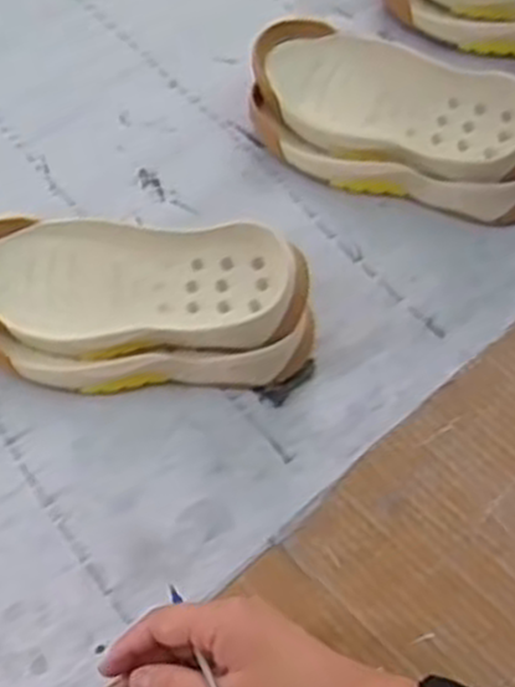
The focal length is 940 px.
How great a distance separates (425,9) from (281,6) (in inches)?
4.74

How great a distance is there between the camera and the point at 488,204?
0.660 m

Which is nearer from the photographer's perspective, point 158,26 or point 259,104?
point 259,104

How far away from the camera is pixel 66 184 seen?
2.365 ft

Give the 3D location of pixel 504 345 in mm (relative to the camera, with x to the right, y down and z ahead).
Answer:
(149, 3, 569)

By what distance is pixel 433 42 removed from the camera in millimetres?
784

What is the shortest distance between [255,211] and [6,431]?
235 millimetres

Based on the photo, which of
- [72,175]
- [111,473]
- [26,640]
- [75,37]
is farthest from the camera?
[75,37]

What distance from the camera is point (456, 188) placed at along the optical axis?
668 millimetres

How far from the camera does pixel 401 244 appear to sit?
66.6 cm

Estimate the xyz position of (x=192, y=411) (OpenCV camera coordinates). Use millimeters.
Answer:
(-40, 44, 593)

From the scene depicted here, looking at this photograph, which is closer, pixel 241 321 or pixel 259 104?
pixel 241 321

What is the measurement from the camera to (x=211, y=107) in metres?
0.758

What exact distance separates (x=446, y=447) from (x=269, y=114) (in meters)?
0.308

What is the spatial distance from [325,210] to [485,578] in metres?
0.305

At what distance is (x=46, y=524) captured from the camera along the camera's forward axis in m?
0.555

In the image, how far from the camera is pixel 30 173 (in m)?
0.728

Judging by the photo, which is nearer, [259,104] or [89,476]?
[89,476]

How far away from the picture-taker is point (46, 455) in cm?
58.2

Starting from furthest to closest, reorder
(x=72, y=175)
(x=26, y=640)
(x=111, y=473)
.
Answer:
(x=72, y=175), (x=111, y=473), (x=26, y=640)

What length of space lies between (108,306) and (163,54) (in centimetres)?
28.2

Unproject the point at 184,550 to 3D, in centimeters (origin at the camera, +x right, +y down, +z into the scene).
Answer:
(-4.3, 12.1, 53.8)

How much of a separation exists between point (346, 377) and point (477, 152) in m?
0.184
